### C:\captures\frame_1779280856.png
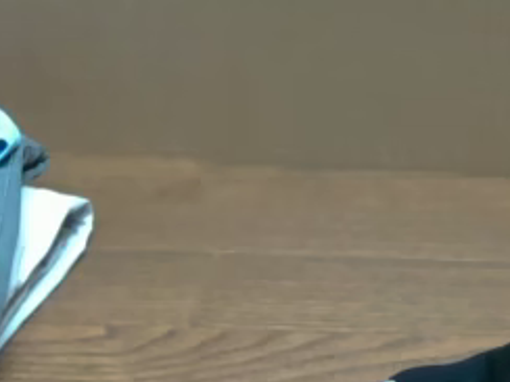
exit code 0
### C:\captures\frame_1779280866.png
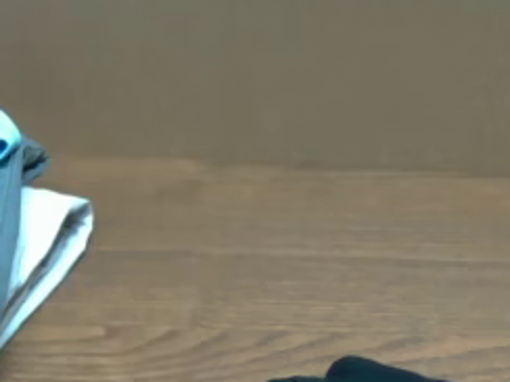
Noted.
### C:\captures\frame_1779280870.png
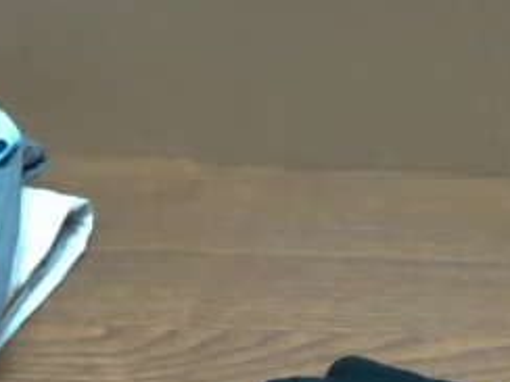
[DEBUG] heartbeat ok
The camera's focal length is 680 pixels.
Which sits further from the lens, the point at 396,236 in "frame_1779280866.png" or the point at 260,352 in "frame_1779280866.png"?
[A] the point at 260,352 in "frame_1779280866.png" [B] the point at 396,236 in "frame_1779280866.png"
B

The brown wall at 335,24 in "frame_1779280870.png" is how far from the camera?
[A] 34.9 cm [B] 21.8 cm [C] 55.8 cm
C

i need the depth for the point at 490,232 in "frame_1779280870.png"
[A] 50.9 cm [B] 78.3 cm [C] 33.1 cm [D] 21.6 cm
A

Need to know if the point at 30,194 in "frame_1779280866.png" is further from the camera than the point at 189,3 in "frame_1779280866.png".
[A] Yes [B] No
B

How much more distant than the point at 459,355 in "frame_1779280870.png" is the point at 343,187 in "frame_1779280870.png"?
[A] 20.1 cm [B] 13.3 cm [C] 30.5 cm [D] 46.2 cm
A

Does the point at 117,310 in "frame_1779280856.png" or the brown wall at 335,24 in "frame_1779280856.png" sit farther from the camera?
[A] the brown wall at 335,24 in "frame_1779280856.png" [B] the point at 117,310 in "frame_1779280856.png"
A

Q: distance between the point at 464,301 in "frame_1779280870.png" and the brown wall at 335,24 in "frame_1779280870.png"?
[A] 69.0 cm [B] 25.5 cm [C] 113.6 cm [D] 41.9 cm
B

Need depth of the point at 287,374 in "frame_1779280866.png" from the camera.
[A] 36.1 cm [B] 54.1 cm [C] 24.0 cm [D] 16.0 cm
A

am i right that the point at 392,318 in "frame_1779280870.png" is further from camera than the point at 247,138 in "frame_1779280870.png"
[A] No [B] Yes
A

